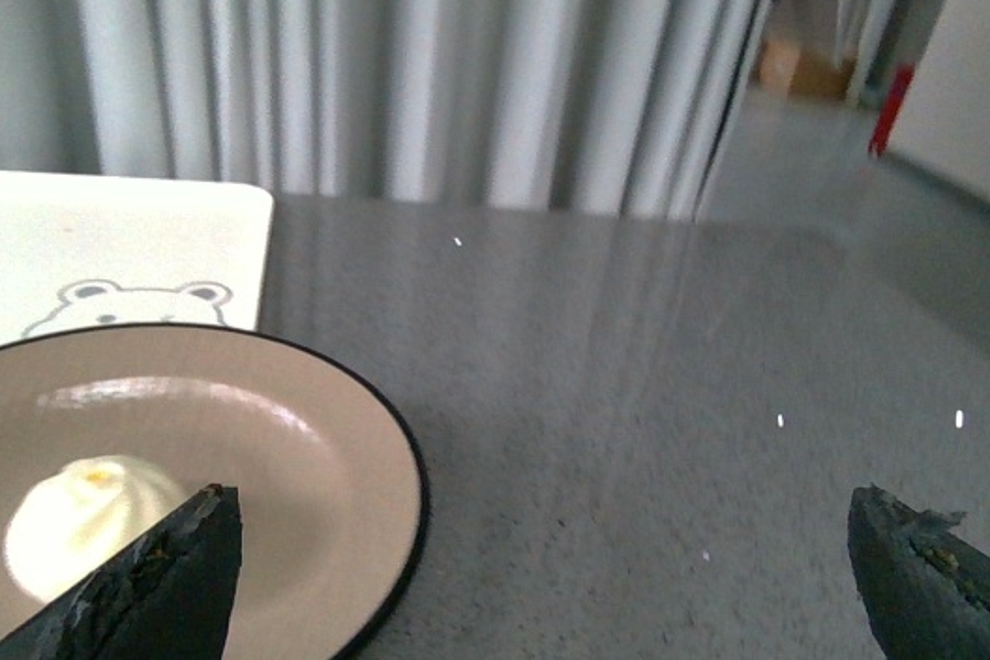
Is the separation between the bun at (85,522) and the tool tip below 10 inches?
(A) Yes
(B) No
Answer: A
